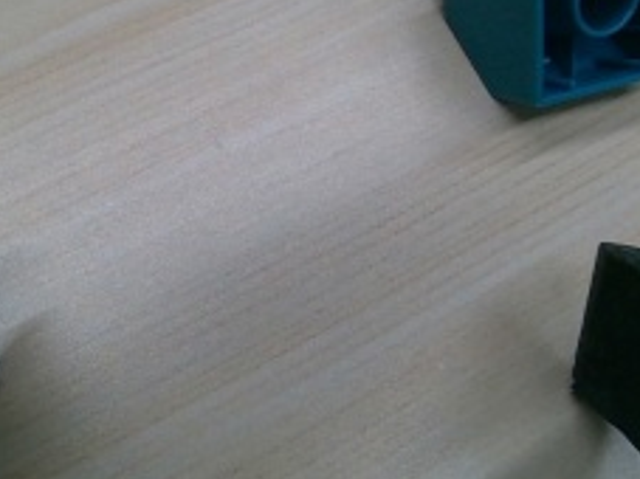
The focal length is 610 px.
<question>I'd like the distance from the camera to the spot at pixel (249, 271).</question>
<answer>10.3 cm</answer>
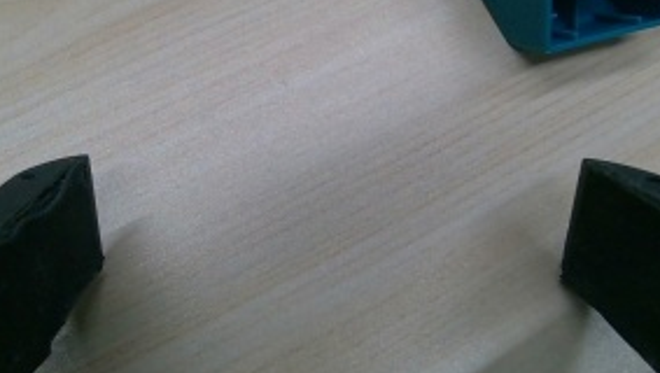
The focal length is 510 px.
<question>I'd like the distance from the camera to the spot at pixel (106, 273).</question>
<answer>9.5 cm</answer>
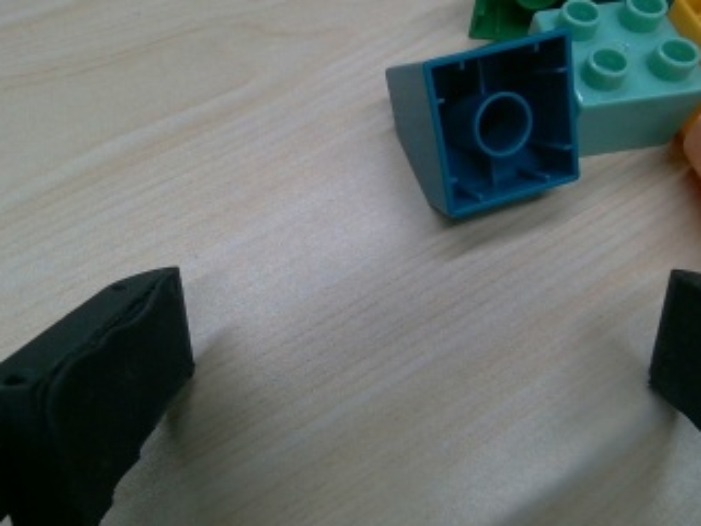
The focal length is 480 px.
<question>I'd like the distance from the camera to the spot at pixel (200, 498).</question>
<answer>8.8 cm</answer>
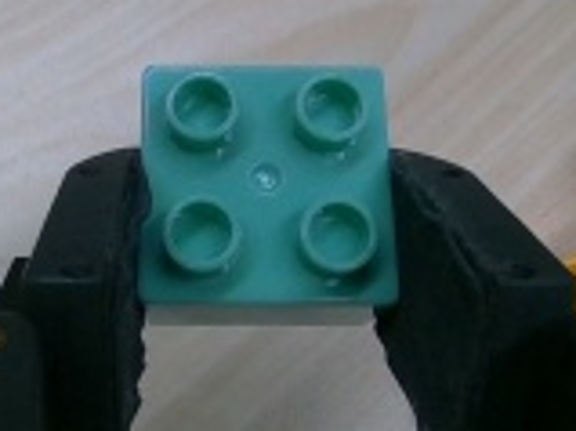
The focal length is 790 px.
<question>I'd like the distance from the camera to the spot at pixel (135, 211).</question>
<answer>9.3 cm</answer>
